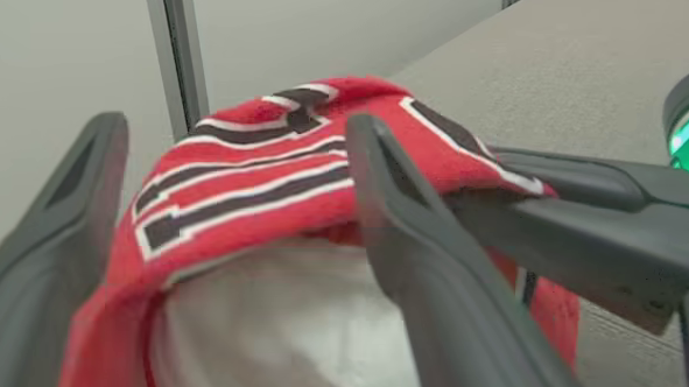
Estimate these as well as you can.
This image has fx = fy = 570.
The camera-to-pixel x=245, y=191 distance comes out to 0.123 m.
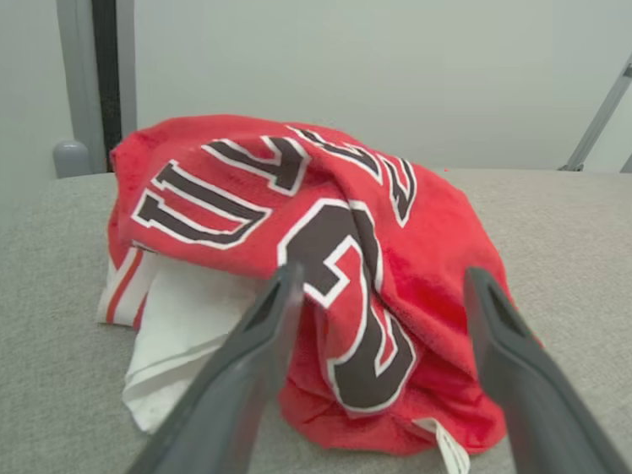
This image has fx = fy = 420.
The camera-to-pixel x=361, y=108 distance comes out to 0.724 m.
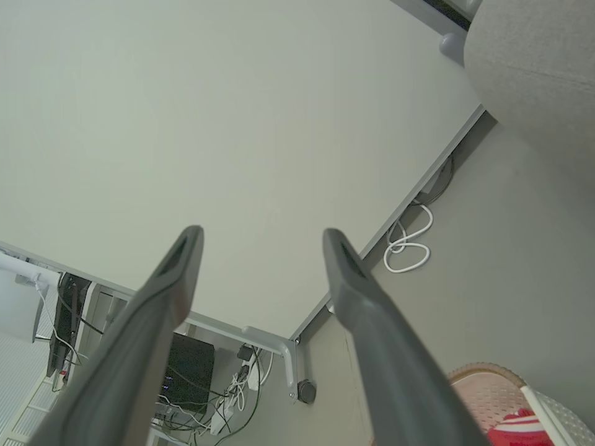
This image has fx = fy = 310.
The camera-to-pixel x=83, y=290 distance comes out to 1.011 m.
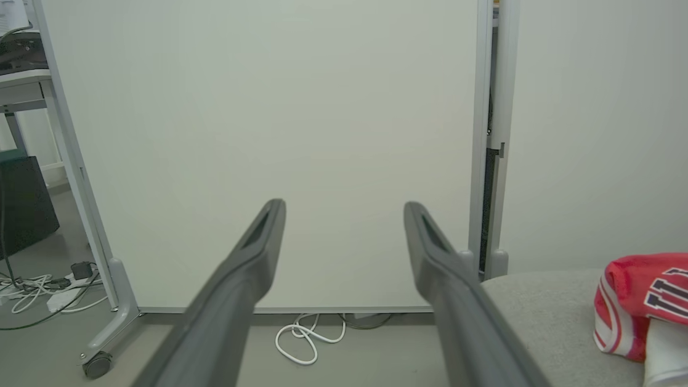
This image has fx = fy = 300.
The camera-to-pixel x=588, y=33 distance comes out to 0.570 m.
